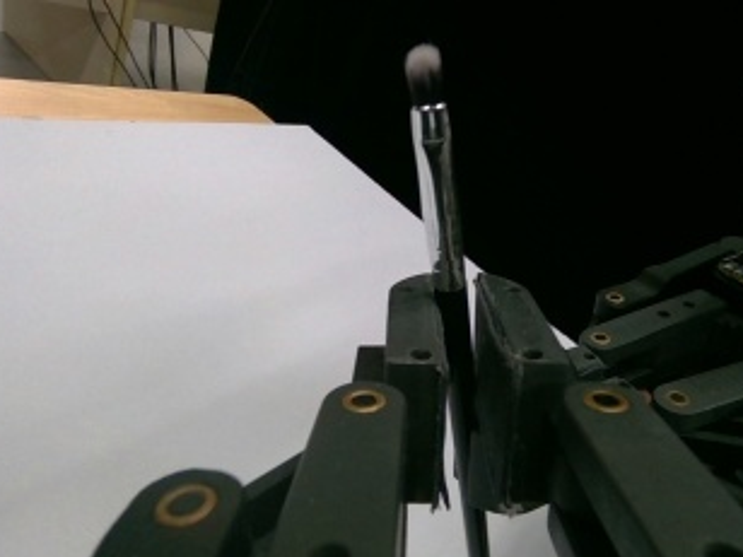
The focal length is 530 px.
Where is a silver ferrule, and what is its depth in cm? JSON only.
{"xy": [430, 119], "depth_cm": 8.5}
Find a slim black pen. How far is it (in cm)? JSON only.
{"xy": [423, 66], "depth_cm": 8.2}
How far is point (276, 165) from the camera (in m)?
0.471
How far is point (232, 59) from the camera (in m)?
1.356
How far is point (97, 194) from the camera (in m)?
0.330
